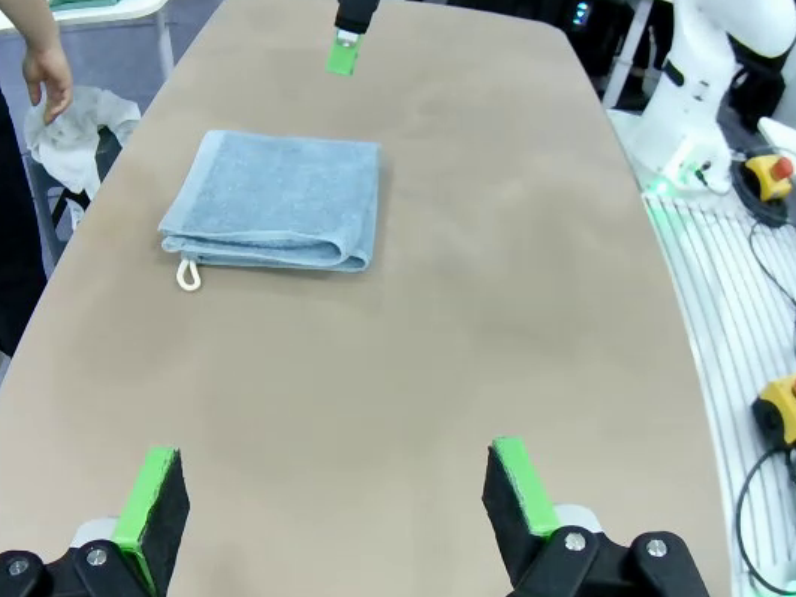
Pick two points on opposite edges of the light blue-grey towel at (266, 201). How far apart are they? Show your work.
Physical size ≈ 19.7 cm
Opposite edges: (178, 194), (376, 211)
Apparent size = √((376 - 178)² + (211 - 194)²) = 199 px
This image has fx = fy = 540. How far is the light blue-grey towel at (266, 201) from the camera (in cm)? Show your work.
Distance = focal length · physical size / apparent size = 540 · 19.7 / 199 = 53.5 cm
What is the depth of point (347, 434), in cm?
38.1
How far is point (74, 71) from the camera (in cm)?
237.4
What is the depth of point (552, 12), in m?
1.632
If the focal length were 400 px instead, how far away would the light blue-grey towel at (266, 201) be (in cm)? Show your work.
Distance = focal length · physical size / apparent size = 400 · 19.7 / 199 = 39.6 cm
